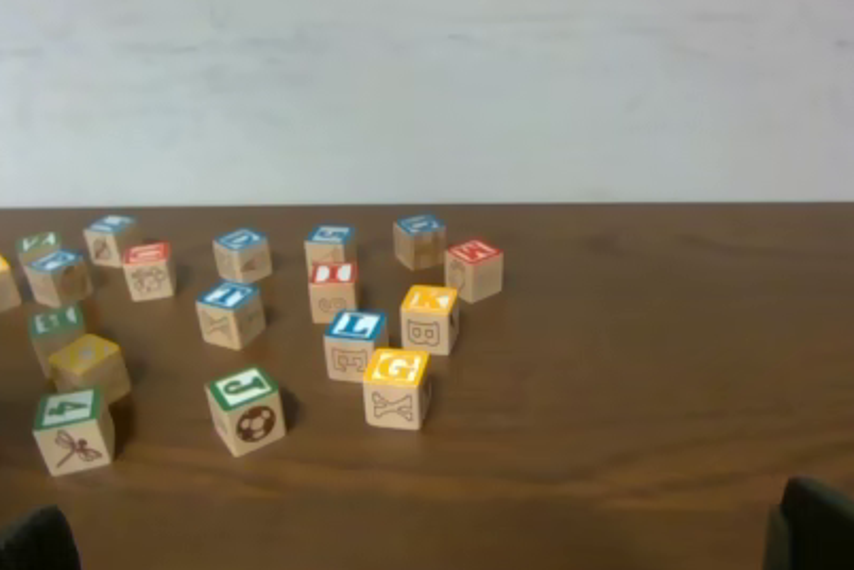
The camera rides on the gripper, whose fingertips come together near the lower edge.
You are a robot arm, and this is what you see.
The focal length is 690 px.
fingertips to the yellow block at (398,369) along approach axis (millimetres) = 239
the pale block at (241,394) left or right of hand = left
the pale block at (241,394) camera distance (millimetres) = 345
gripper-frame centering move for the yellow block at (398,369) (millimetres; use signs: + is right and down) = [-7, 107]
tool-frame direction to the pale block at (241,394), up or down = down
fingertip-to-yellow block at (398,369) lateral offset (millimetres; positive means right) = -7
